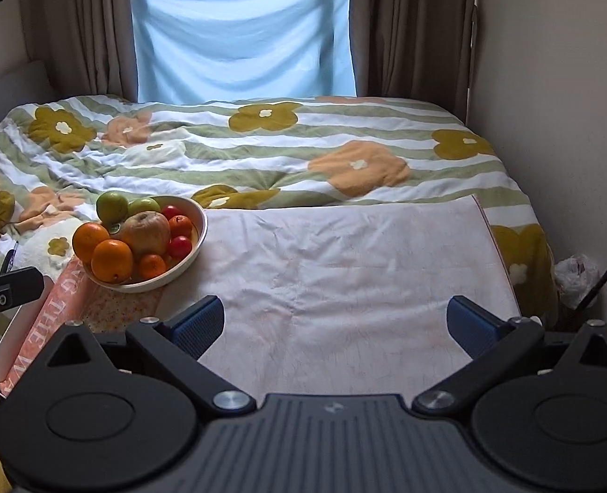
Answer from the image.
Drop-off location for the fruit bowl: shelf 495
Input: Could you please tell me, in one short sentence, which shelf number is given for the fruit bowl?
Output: The fruit bowl should go to shelf 495.
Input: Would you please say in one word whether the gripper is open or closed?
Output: Open
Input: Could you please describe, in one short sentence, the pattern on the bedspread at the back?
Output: The bedspread has large flowers over wavy stripes.
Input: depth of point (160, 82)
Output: about 158.3 cm
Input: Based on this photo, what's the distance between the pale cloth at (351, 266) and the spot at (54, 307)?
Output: about 42.7 cm
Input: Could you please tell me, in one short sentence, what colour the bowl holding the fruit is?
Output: The bowl is white.
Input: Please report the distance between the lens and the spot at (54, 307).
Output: about 39.9 cm
